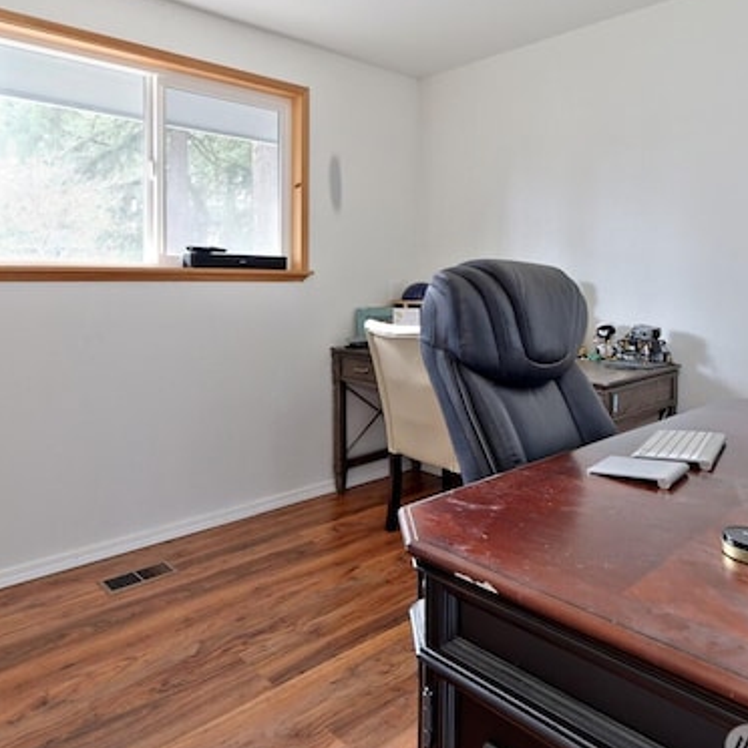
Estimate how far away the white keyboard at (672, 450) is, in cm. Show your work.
Opposite edges: (630, 455), (725, 436)
True span ≈ 19.5 cm
Apparent span = √((725 − 630)² + (455 − 436)²) = 97 px
Focal length ≈ 620 px
Distance = focal length × true span ÷ apparent span = 620 × 19.5 ÷ 97 = 124.6 cm
